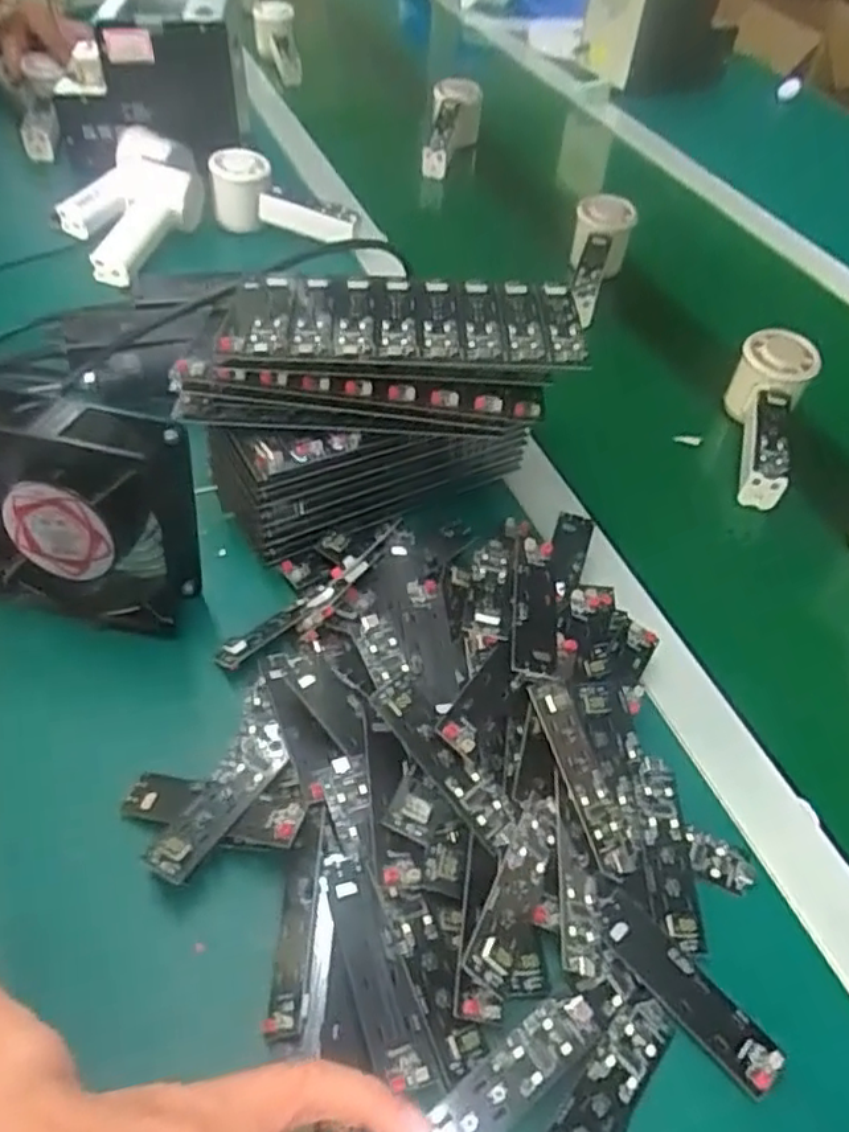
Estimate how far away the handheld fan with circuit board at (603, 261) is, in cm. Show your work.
Opposite edges: (628, 199), (582, 328)
Physical size ~ 12.9 cm
Apparent size = sqrt((628 - 582)**2 + (328 - 199)**2) = 137 px
Focal length ~ 790 px
Distance = focal length * physical size / apparent size = 790 * 12.9 / 137 = 74.4 cm
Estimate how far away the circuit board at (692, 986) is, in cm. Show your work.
Opposite edges: (598, 904), (775, 1084)
Physical size ~ 11.0 cm
Apparent size = sqrt((775 - 598)**2 + (1084 - 904)**2) = 252 px
Distance = focal length * physical size / apparent size = 790 * 11.0 / 252 = 34.5 cm
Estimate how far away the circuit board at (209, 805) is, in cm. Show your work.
Opposite edges: (278, 728), (153, 875)
Physical size ~ 9.1 cm
Apparent size = sqrt((278 - 153)**2 + (875 - 728)**2) = 193 px
Distance = focal length * physical size / apparent size = 790 * 9.1 / 193 = 37.2 cm
